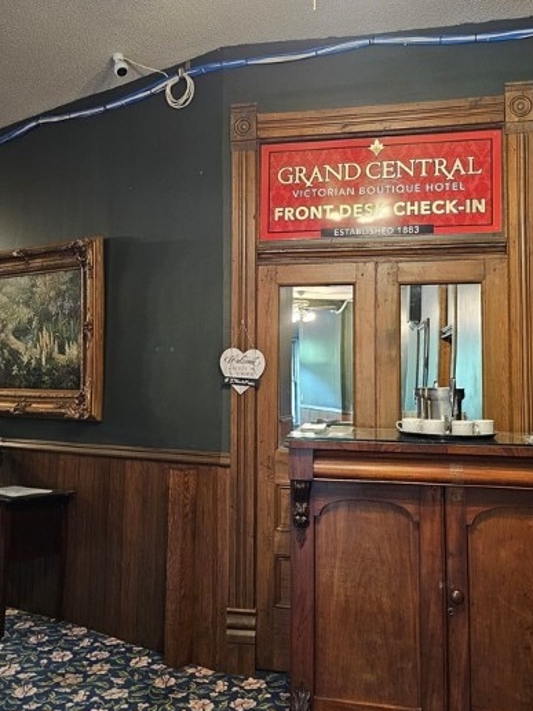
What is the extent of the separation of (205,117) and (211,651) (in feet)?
9.07

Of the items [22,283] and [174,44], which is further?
[22,283]

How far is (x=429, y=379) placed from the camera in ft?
11.0

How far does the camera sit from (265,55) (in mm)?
3509

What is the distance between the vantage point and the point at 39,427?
4.29 meters

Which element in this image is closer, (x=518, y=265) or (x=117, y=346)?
(x=518, y=265)

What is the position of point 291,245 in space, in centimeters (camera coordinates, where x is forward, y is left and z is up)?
(348, -12, 56)

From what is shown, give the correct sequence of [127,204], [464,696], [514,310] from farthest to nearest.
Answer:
[127,204], [514,310], [464,696]

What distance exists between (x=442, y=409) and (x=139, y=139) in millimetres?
2294

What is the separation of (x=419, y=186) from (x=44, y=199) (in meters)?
2.37

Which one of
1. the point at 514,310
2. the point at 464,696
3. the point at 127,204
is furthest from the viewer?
the point at 127,204

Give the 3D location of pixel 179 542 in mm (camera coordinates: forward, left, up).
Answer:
(3455, 440, -936)

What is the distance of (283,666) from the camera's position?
11.2 feet

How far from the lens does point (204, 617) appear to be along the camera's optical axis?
3488 millimetres

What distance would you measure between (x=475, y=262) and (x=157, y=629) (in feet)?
8.14

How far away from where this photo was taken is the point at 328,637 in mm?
2658

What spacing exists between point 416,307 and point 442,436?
89 centimetres

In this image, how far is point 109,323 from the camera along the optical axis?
396cm

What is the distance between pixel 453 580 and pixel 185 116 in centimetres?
267

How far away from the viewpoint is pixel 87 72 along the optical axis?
3760 millimetres

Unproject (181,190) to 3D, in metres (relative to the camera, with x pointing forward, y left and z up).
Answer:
(3.72, 0.47, 0.91)

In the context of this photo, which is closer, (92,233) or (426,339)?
(426,339)

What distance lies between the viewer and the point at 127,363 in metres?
3.88
